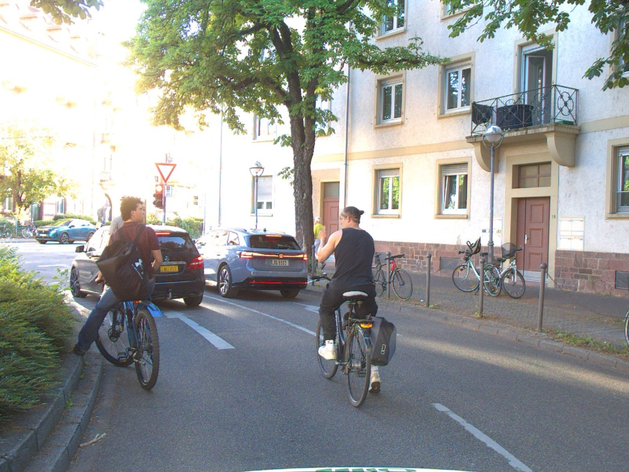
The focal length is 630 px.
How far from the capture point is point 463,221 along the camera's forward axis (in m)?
19.4

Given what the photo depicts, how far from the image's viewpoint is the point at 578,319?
1081 centimetres

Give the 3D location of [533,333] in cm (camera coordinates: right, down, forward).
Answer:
(339, 144, 973)

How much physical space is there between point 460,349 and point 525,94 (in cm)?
1126

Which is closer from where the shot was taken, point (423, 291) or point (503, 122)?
point (423, 291)

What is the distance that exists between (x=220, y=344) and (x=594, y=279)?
34.4 feet

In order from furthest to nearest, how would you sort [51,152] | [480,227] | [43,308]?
1. [51,152]
2. [480,227]
3. [43,308]

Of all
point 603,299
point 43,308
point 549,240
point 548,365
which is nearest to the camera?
point 43,308

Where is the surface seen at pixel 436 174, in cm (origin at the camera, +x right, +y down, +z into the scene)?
(394, -188, 2028)

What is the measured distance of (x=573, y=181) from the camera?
16.0 metres

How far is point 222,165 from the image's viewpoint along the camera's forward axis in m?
28.4

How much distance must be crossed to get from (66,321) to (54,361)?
116 centimetres

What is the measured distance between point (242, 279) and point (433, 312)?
167 inches

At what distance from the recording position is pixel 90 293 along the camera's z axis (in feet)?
43.0

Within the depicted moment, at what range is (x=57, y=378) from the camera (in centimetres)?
503

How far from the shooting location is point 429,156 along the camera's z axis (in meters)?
20.6

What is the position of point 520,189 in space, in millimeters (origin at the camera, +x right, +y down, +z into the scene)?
(5718, -1230, 17483)

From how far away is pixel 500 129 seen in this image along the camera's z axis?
1702cm

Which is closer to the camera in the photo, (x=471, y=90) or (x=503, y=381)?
(x=503, y=381)

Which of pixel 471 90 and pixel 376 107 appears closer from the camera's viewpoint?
pixel 471 90

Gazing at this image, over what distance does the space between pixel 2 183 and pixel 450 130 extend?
4328 cm

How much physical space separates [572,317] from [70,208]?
183ft

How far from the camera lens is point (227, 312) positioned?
1182 centimetres
